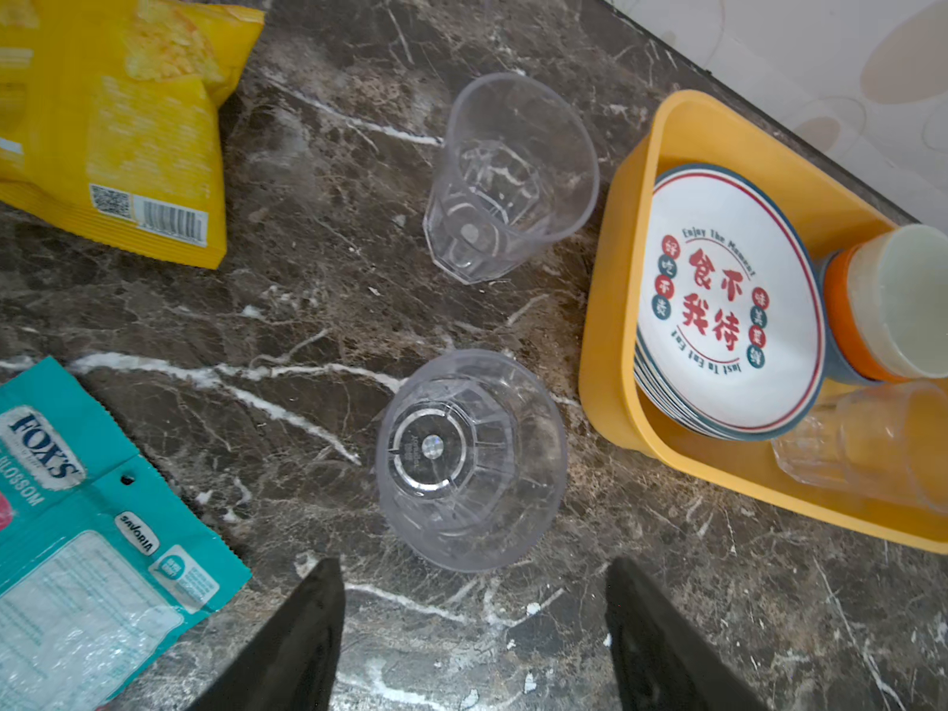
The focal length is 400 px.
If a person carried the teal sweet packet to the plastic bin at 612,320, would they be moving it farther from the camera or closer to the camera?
Farther.
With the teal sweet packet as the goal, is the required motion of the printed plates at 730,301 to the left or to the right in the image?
Left.
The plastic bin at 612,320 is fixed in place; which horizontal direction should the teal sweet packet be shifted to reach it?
Right.
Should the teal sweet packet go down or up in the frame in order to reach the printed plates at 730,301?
Up.
